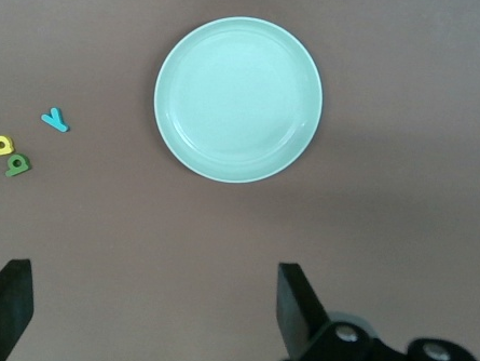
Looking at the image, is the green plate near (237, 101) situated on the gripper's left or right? Confirmed: right.
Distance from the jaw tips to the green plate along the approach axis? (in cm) The green plate: 35.7 cm.
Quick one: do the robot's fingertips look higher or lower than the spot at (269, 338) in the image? The robot's fingertips are higher in the image.
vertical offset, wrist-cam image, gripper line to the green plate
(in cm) 4.1 cm up.
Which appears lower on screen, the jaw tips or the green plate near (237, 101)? In the camera image, the jaw tips appear lower than the green plate near (237, 101).
